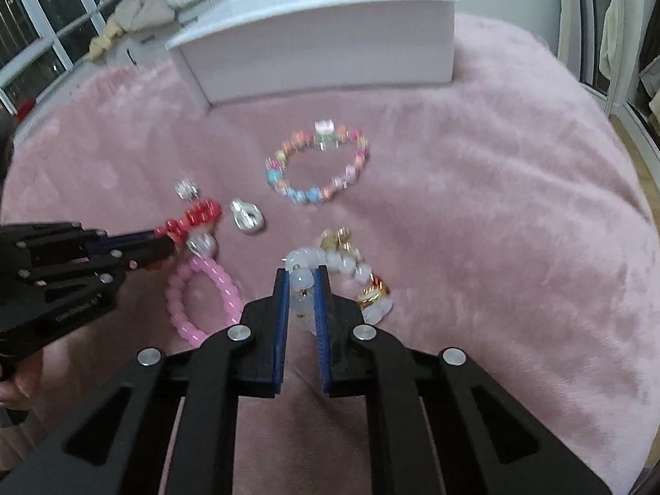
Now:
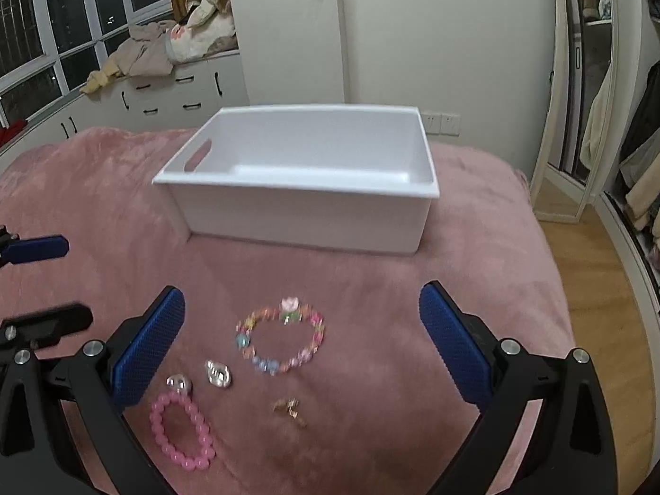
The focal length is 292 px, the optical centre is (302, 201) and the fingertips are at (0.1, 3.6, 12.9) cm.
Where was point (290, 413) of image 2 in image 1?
[340, 247]
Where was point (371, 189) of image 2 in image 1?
out of view
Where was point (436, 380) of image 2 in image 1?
[511, 181]
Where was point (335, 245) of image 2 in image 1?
[363, 82]
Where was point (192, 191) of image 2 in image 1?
[208, 50]
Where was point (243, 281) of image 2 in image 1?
[269, 124]
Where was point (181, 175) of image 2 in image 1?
[195, 34]
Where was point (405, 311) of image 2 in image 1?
[455, 122]
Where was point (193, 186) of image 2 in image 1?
[208, 39]
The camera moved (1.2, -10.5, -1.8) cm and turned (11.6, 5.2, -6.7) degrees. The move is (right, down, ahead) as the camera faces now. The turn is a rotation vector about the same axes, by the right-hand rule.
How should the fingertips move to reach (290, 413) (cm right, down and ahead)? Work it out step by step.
In image 1: (340, 247)
Lens distortion: too large to triangulate
Depth ≈ 18.7 cm
Right of the camera ≈ -1.0 cm
Down from the camera ≈ 17.0 cm
Offset = (right, down, depth) - fingertips = (-1.0, 17.0, 18.7) - (0.1, 3.6, 12.9) = (-1.1, 13.4, 5.8) cm
Between the fingers? no
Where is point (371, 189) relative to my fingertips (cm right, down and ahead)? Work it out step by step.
In image 1: out of view, so can't triangulate
Depth ≈ 23.5 cm
Right of the camera ≈ 5.7 cm
Down from the camera ≈ -0.9 cm
Offset = (right, down, depth) - fingertips = (5.7, -0.9, 23.5) - (0.1, 3.6, 12.9) = (5.6, -4.5, 10.6) cm
Between the fingers? no
